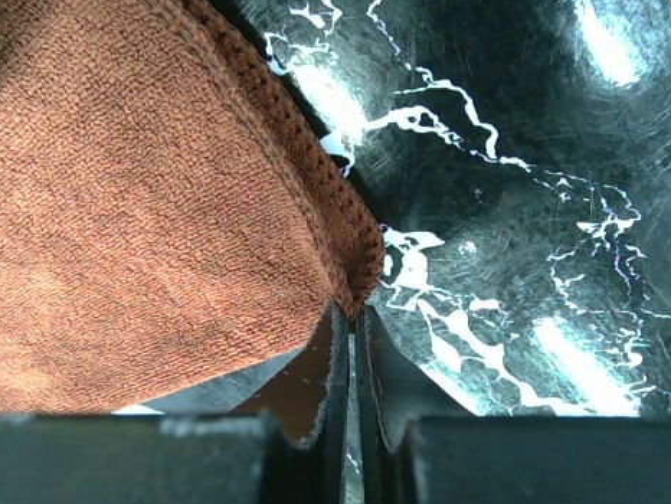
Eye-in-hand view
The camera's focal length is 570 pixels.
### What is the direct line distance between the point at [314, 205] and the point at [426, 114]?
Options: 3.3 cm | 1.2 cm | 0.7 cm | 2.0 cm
3.3 cm

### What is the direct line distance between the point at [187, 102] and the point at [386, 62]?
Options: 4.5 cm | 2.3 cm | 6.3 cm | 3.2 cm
4.5 cm

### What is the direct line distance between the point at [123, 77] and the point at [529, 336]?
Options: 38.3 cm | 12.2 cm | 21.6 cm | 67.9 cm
12.2 cm

